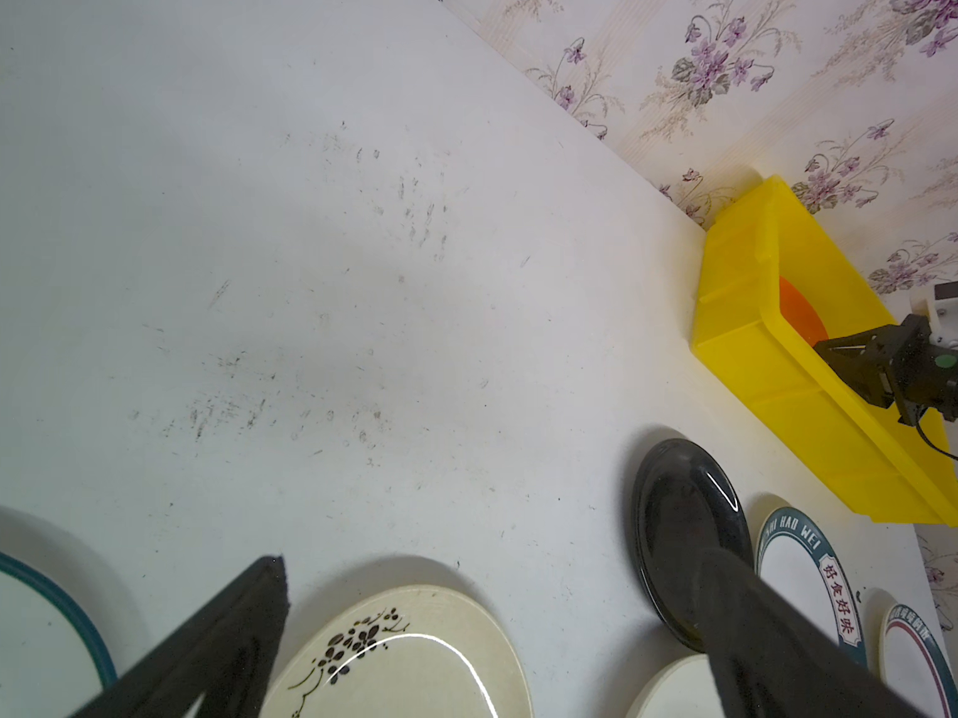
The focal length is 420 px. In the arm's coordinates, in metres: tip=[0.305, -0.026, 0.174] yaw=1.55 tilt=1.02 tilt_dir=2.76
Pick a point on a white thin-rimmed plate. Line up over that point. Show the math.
White thin-rimmed plate: at (413, 656)
Spot straight below the gripper: (333, 568)
Error right in the picture: about 0.047 m
Error up in the picture: about -0.039 m
Picture right, in the arm's axes = (cos(yaw), sin(yaw)) = (cos(1.55), sin(1.55)) = (0.021, 1.000)
Picture up, in the arm's axes = (-sin(yaw), cos(yaw)) = (-1.000, 0.021)
Move = error right * picture right + error up * picture up = 0.047 * (0.021, 1.000) + (-0.039) * (-1.000, 0.021) = (0.040, 0.046) m
New position = tip + move = (0.305, -0.026) + (0.040, 0.046) = (0.345, 0.020) m
Distance to move = sqrt(0.040^2 + 0.046^2) = 0.061 m
Lined up before moving (within 0.02 m)? 0.061 >= 0.02, so no
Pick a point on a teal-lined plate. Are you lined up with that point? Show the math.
Teal-lined plate: at (3, 648)
Spot straight below the gripper: (333, 568)
Error right in the picture: about -0.117 m
Error up in the picture: about -0.023 m
Picture right, in the arm's axes = (cos(yaw), sin(yaw)) = (cos(1.55), sin(1.55)) = (0.021, 1.000)
Picture up, in the arm's axes = (-sin(yaw), cos(yaw)) = (-1.000, 0.021)
Move = error right * picture right + error up * picture up = -0.117 * (0.021, 1.000) + (-0.023) * (-1.000, 0.021) = (0.021, -0.117) m
New position = tip + move = (0.305, -0.026) + (0.021, -0.117) = (0.326, -0.143) m
Distance to move = sqrt(0.021^2 + (-0.117)^2) = 0.119 m
Lined up (within 0.02 m)? 0.119 >= 0.02, so no
